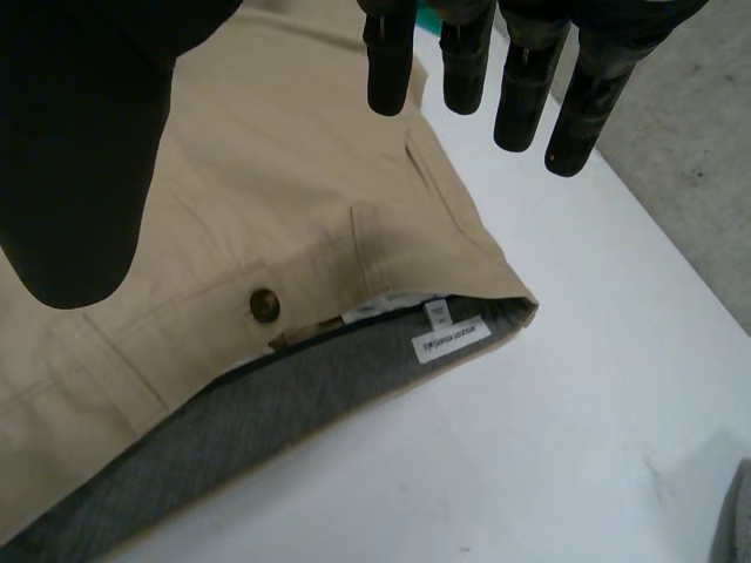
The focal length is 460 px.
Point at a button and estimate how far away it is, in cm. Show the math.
Pixel: (264, 305)
Edge pixels: (264, 289), (264, 324)
Span in pixels = 324 - 289 = 35 px
True span ≈ 1.9 cm
Distance from the camera = focal length × true span / span in pixels = 460 × 1.9 / 35 = 25.0 cm
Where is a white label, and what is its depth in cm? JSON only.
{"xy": [452, 338], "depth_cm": 31.5}
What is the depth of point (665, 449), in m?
0.37
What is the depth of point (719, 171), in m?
0.59
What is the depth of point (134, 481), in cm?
17.9
